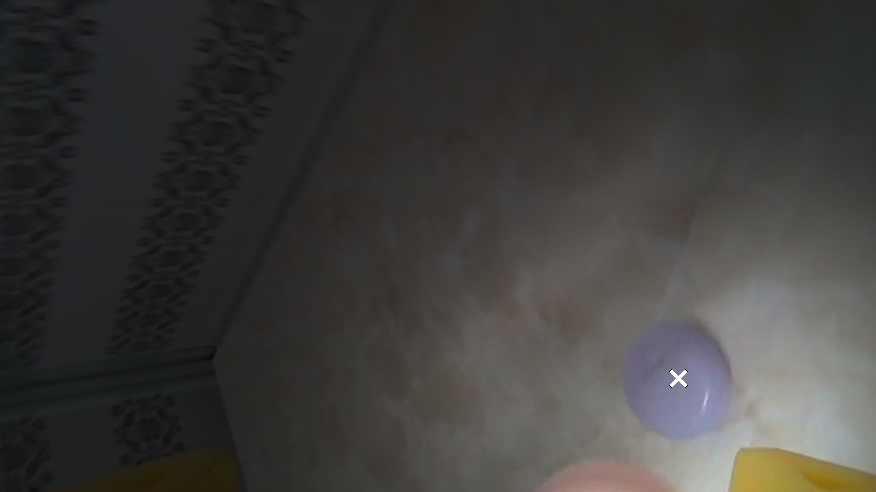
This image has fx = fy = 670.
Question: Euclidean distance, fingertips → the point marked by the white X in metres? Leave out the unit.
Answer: 0.203

